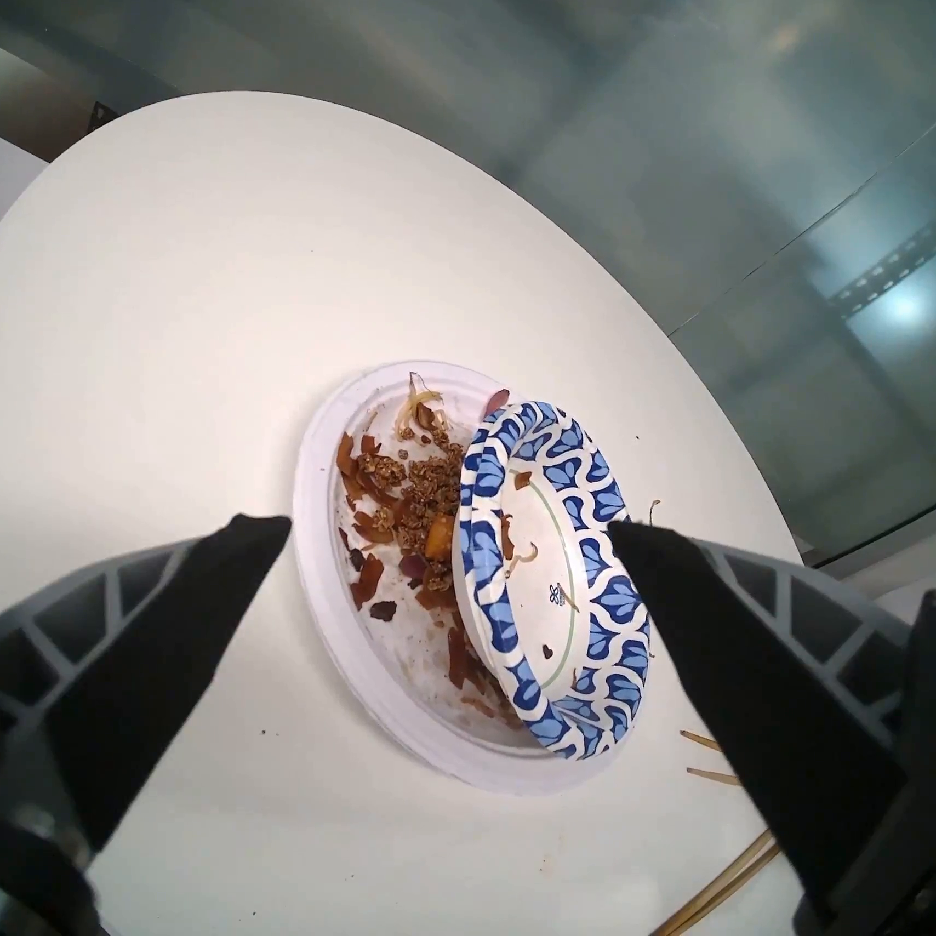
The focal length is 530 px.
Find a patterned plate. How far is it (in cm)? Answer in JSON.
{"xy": [551, 575], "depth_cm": 32.7}
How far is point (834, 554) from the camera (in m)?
1.708
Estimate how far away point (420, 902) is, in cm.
18.5
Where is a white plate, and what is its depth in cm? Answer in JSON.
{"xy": [314, 531], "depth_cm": 23.7}
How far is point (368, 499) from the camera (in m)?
0.288
